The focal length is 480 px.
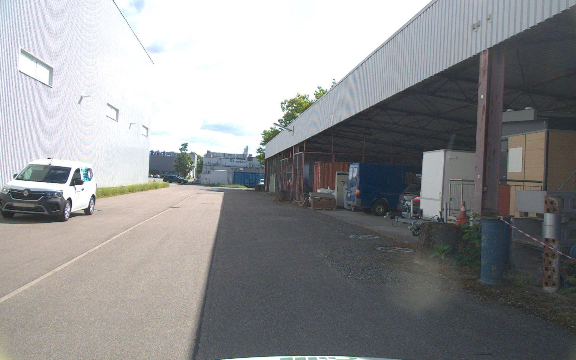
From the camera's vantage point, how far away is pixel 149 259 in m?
9.13

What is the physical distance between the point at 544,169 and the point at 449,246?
3563mm

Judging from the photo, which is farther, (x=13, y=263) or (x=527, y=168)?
(x=527, y=168)

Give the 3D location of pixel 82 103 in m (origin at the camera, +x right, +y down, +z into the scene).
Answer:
(-13.73, -4.55, 31.70)

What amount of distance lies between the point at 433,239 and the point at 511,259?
1.50 meters

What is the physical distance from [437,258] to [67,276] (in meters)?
6.22

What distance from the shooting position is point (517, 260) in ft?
28.0

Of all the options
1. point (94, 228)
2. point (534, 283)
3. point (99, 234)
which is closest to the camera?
point (534, 283)

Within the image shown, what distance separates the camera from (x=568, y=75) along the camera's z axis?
15.4 metres

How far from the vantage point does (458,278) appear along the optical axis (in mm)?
7680

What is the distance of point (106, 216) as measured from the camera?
17.4 meters

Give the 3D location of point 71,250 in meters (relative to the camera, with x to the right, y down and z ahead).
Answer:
(-4.57, 1.45, 10.02)

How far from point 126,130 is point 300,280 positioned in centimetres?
4183

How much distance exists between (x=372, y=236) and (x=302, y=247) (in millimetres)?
3016

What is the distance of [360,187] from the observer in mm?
21700

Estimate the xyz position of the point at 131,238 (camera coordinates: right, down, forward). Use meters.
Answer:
(-4.08, 1.47, 12.28)

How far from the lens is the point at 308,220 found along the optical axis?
59.7ft

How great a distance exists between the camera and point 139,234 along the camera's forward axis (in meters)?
13.2

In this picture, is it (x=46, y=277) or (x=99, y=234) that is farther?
(x=99, y=234)

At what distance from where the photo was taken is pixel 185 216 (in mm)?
19240

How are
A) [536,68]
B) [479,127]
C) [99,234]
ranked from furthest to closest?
[536,68] → [99,234] → [479,127]

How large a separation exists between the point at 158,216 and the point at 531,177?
13674 millimetres

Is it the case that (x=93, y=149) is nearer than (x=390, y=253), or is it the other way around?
(x=390, y=253)
